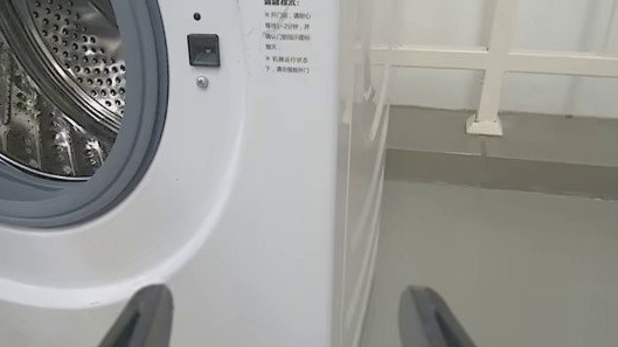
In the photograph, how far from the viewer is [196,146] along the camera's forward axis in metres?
0.417

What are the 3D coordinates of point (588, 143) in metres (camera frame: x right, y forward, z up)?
(0.540, 1.174, 0.058)

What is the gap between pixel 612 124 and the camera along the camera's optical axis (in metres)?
1.257

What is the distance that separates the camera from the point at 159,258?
47.2cm

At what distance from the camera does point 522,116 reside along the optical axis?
1.299 meters

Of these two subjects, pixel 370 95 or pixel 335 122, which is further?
pixel 370 95

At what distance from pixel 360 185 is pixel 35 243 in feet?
0.972

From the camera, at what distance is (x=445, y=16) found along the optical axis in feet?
3.817

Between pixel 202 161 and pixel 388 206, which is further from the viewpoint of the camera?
pixel 388 206

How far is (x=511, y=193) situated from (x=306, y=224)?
827mm

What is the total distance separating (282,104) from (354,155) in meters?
0.109

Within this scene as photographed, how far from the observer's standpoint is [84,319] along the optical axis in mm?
506

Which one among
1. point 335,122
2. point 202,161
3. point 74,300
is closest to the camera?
point 335,122

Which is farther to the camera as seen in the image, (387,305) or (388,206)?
(388,206)

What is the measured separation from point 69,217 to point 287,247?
0.195 meters

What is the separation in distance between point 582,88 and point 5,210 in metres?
1.154

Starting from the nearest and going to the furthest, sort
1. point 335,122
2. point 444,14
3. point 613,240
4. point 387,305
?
point 335,122 → point 387,305 → point 613,240 → point 444,14

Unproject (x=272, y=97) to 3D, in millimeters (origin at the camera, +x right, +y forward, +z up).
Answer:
(-24, 370, 48)

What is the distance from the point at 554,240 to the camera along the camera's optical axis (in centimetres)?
99.5

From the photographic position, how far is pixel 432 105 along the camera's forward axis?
4.144 feet

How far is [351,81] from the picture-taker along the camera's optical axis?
394 millimetres

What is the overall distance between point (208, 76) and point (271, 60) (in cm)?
5.4

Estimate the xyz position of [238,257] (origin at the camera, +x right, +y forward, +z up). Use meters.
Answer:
(-0.054, 0.435, -0.064)
